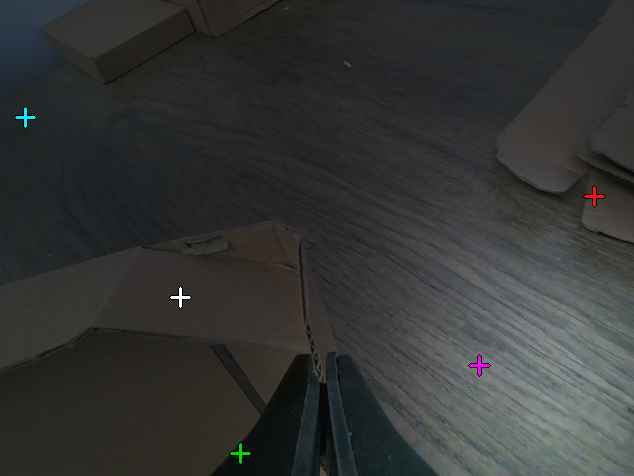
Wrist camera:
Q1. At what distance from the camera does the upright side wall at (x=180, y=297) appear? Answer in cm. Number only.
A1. 8.9

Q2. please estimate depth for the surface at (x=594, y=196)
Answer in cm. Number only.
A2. 22.3

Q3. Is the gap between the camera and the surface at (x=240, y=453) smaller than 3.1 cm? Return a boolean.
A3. False

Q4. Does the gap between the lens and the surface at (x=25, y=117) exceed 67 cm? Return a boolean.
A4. False

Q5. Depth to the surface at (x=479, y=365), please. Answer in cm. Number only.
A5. 18.7

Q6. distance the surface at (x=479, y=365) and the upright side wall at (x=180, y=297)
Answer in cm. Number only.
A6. 15.7

